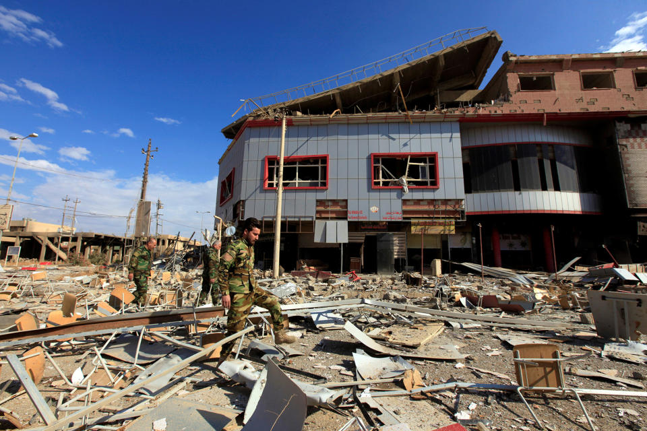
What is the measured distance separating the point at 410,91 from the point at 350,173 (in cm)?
898

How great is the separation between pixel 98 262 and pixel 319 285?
21.7 metres

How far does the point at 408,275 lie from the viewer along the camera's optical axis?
1145 centimetres

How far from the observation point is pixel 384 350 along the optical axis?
3996 mm

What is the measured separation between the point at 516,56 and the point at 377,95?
810 centimetres

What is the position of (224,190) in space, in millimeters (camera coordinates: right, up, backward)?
(-7042, 1754, -20562)

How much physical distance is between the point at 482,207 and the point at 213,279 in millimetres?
14427

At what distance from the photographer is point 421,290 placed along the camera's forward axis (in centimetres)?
985

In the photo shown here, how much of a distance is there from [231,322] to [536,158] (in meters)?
17.8

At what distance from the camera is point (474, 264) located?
599 inches

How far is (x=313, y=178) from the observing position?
1742cm

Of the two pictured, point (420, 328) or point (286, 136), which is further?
point (286, 136)

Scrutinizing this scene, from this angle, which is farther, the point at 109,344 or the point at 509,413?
the point at 109,344

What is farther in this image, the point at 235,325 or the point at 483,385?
the point at 235,325

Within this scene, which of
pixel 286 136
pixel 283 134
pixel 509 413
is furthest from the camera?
pixel 286 136

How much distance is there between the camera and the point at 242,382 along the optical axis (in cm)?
304

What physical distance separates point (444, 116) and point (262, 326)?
15.2 meters

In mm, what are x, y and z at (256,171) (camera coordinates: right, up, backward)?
(-3827, 2519, -16453)

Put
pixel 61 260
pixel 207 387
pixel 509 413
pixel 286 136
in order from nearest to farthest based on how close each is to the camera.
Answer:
pixel 509 413 < pixel 207 387 < pixel 286 136 < pixel 61 260

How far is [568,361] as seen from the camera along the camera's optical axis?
388 centimetres

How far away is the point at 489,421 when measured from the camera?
2488 millimetres

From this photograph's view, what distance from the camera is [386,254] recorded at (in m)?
15.3

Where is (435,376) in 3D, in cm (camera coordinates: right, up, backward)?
(132, -191, -341)
